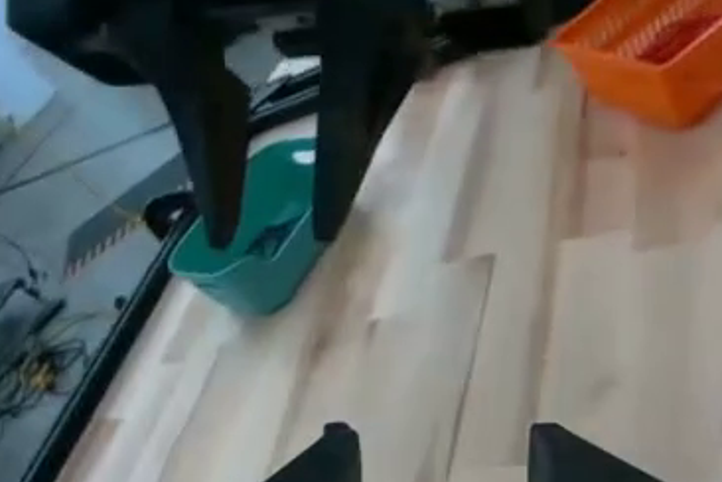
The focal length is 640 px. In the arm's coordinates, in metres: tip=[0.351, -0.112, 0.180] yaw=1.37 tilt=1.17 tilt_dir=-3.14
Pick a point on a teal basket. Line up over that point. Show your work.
Teal basket: at (249, 275)
Going straight down, the gripper lands: below the image
Offset right in the image ≈ -0.196 m
Offset up in the image ≈ 0.305 m
Image right, in the arm's axes = (cos(yaw), sin(yaw)) = (cos(1.37), sin(1.37)) = (0.199, 0.980)
Image up, in the arm's axes = (-sin(yaw), cos(yaw)) = (-0.980, 0.199)
Move = offset right × image right + offset up × image up = -0.196 × (0.199, 0.980) + 0.305 × (-0.980, 0.199) = (-0.338, -0.131) m
Target = tip + move = (0.351, -0.112) + (-0.338, -0.131) = (0.013, -0.243) m
Length of the move = √((-0.338)² + (-0.131)²) = 0.362 m
Lined up before moving (within 0.02 m)? 0.362 ≥ 0.02, so no
